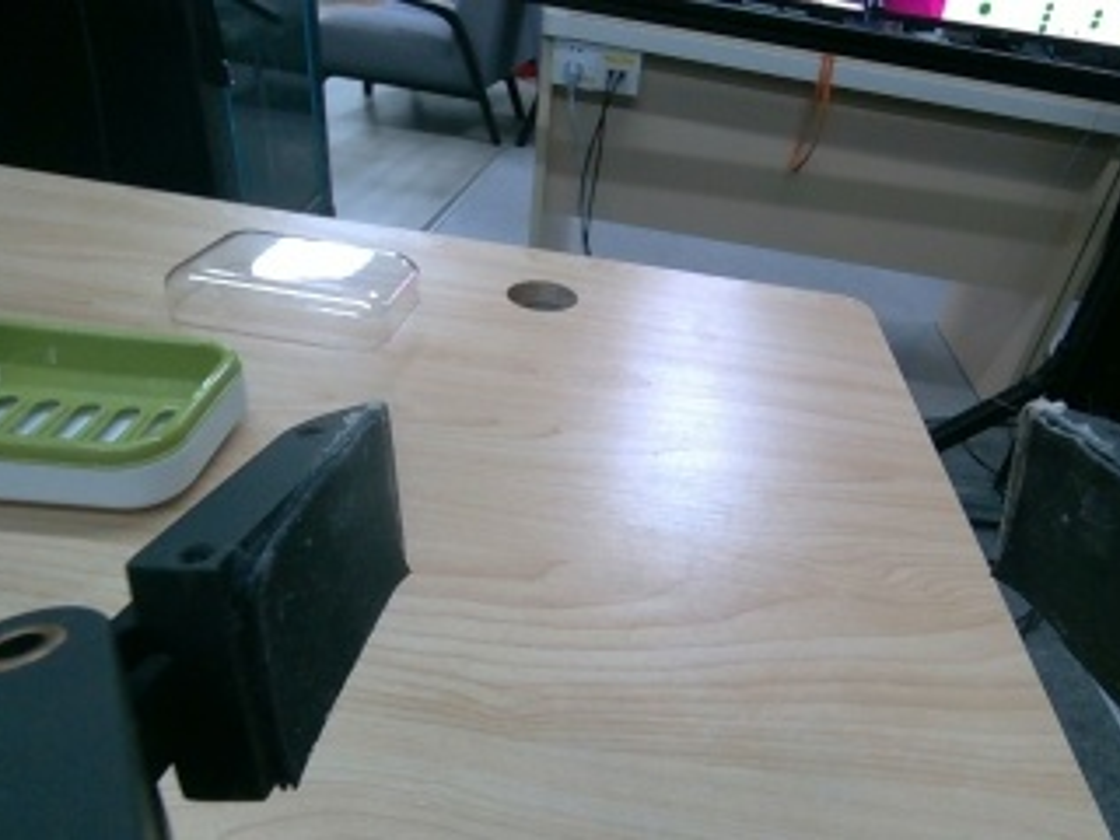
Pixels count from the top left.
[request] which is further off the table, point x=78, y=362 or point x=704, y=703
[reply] Point x=78, y=362
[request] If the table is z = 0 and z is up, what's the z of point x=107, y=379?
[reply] Approximately 1.6 cm
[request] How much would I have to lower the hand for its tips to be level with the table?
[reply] Approximately 16.2 cm
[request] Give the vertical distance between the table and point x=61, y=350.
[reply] Approximately 2.6 cm
